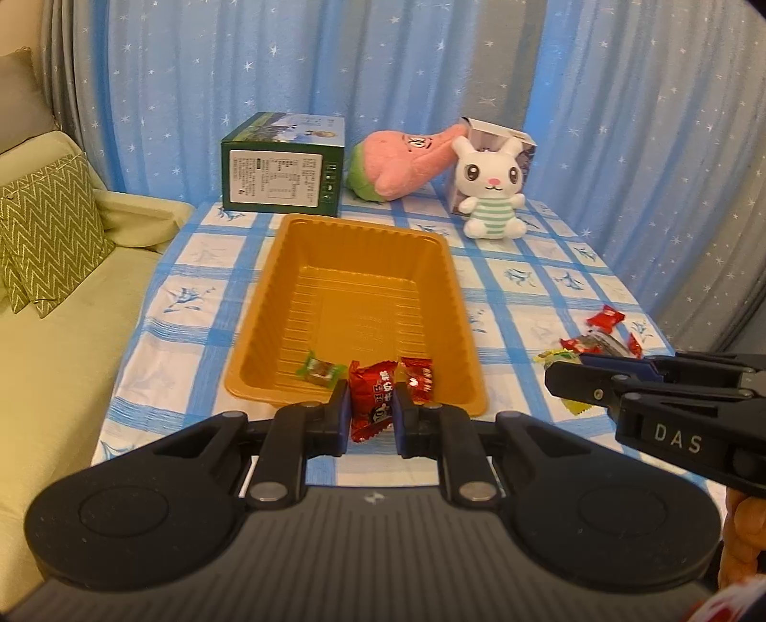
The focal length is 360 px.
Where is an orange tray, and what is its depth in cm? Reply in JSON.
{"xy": [344, 290], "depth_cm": 45.3}
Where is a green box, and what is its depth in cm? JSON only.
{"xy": [283, 161], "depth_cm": 52.6}
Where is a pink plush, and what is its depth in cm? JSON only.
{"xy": [392, 162], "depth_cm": 60.3}
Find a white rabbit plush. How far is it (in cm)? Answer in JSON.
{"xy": [490, 178], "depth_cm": 55.9}
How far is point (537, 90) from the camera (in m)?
0.71
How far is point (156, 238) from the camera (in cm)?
96.2
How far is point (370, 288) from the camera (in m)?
0.46
